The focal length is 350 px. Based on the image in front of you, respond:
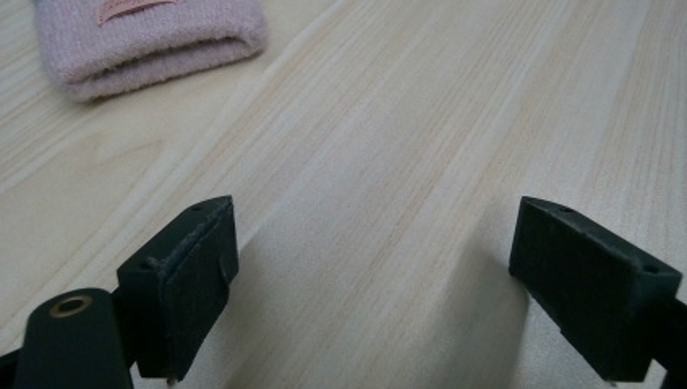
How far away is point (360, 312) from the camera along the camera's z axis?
99 millimetres

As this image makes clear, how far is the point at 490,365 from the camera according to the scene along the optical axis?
9.3 cm

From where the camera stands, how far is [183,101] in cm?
13.3

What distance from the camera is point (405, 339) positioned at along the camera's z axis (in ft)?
0.31

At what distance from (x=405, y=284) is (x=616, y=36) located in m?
0.15

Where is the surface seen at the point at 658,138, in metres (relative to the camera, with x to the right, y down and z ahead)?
(0.114, -0.020, 0.126)

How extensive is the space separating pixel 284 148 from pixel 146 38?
61mm

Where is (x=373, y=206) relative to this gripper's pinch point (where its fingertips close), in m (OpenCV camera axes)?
(0.000, -0.004, 0.000)

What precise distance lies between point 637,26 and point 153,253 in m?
0.21

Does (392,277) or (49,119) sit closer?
(392,277)

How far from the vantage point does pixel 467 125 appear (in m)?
0.13

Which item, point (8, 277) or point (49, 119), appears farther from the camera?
point (49, 119)

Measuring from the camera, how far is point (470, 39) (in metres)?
0.15

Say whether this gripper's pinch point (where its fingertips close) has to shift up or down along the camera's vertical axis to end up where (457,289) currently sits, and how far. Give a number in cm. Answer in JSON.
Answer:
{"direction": "down", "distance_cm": 2.0}

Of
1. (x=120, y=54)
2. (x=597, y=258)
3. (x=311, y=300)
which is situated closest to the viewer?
(x=597, y=258)

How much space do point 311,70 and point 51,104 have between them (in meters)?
0.10

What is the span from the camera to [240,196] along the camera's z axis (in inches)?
4.52

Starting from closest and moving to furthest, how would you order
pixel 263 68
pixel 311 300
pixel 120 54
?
pixel 311 300 < pixel 120 54 < pixel 263 68

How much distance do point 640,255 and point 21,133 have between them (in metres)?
0.18

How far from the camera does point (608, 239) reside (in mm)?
68

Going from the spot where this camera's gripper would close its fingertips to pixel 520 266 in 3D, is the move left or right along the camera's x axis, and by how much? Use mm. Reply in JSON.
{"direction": "right", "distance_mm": 36}

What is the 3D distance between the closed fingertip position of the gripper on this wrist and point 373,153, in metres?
0.02

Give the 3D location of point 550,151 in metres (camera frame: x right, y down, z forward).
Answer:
(0.073, -0.015, 0.124)

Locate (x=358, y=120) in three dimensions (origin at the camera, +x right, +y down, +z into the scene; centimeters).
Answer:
(0.6, -2.7, 12.9)

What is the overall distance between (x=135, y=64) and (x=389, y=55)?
0.10 metres

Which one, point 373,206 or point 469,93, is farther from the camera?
point 469,93

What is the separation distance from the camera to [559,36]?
0.15m
